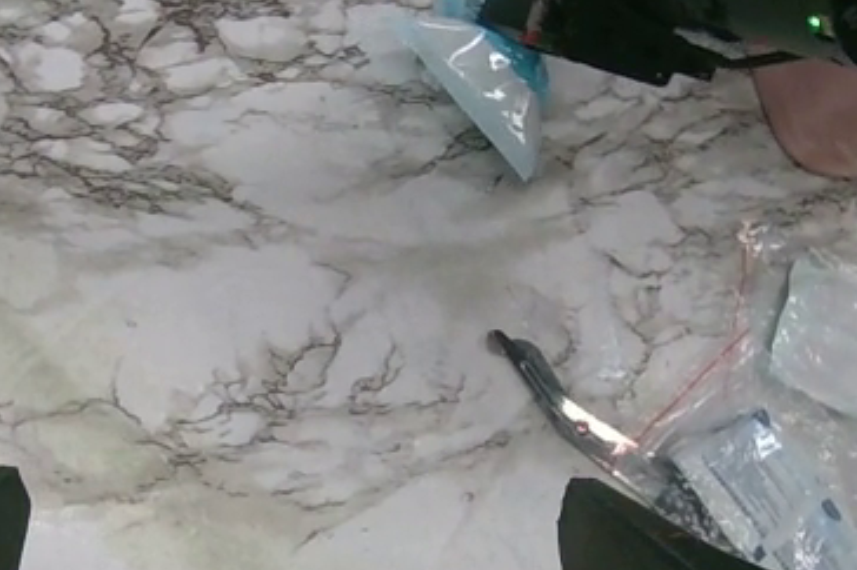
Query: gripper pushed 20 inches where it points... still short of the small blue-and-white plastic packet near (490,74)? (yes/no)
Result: No.
